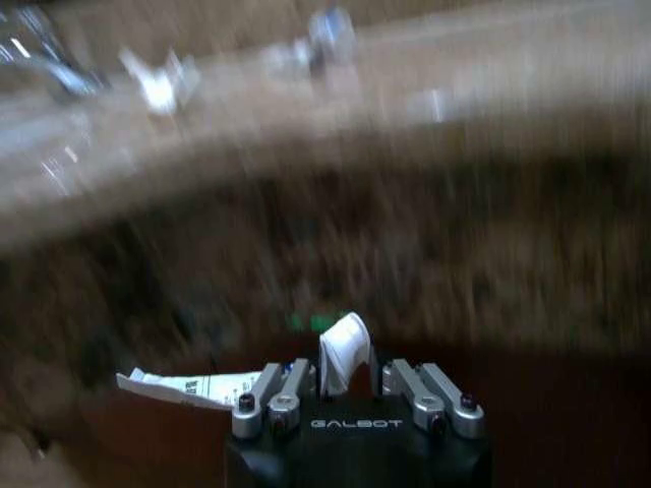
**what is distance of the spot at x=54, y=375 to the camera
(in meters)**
About 0.39 meters.

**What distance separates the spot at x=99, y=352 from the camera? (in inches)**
About 15 inches.

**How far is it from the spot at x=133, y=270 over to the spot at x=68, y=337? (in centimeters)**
Around 10 centimeters.

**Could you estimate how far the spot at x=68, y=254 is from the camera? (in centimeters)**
It's about 32 centimeters away.

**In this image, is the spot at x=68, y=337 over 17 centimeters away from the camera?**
yes

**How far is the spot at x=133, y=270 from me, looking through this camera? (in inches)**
Looks like 14 inches.

